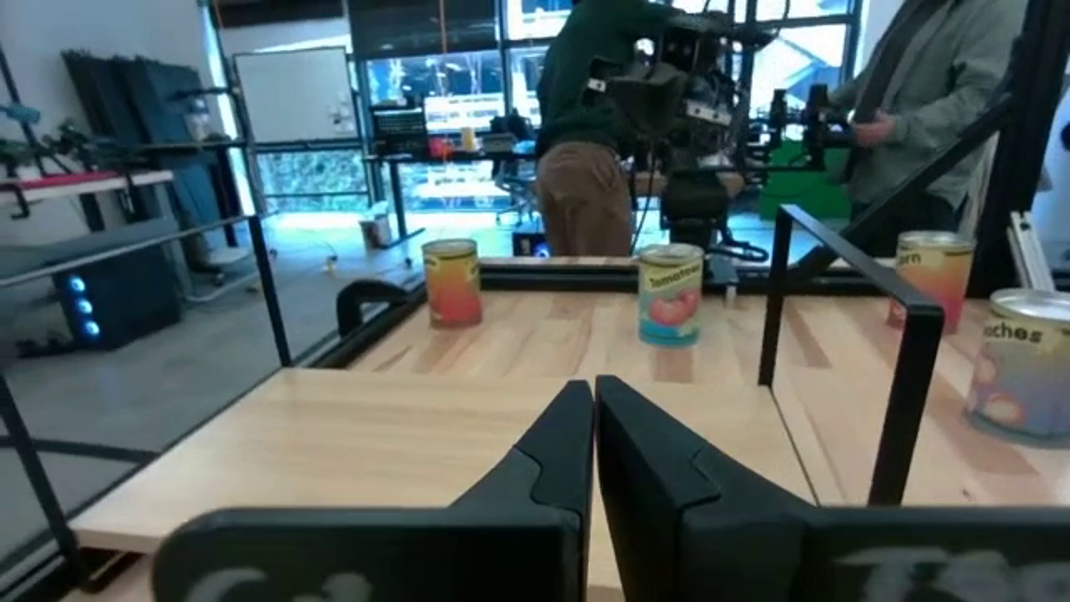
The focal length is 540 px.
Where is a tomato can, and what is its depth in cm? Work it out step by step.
Pixel: (452, 258)
Edge pixels: (448, 240), (458, 327)
Apparent size = √((458 - 448)² + (327 - 240)²) = 88 px
Actual size ≈ 10.5 cm
Depth = focal length · actual size / apparent size = 540 · 10.5 / 88 = 64.4 cm
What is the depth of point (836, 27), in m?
3.756
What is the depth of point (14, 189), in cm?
252.6
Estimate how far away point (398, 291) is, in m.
0.709
